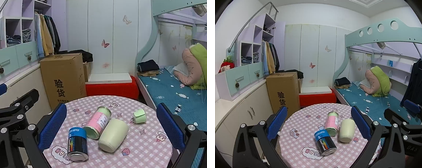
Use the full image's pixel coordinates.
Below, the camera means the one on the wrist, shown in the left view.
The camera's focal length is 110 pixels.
How far does the pink can at (98, 124) lie from the point of view of this shot in meters?
About 0.39m.
How far off is the point at (76, 16) from whoever took this picture in meters?
About 1.54m.
Need the camera-distance difference: the point at (117, 89) minus the point at (162, 86). Give it in meters.
About 0.31m.
